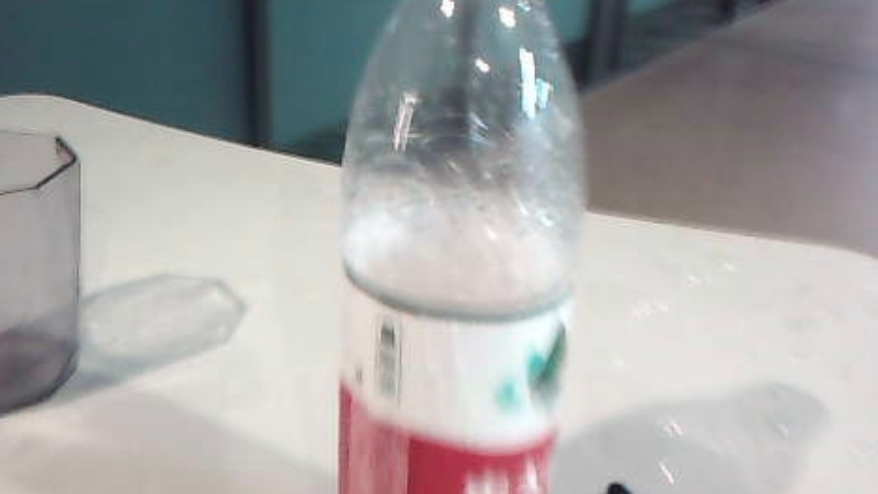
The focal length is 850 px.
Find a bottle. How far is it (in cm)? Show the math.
Pixel: (462, 147)
Edge pixels: (343, 229), (576, 231)
Size in pixels = √((576 - 343)² + (231 - 229)²) = 233 px
Actual size ≈ 6.0 cm
Distance = focal length × actual size / size in pixels = 850 × 6.0 / 233 = 21.9 cm
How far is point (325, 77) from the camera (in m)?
2.349
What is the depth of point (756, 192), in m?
2.697
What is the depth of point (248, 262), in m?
0.494
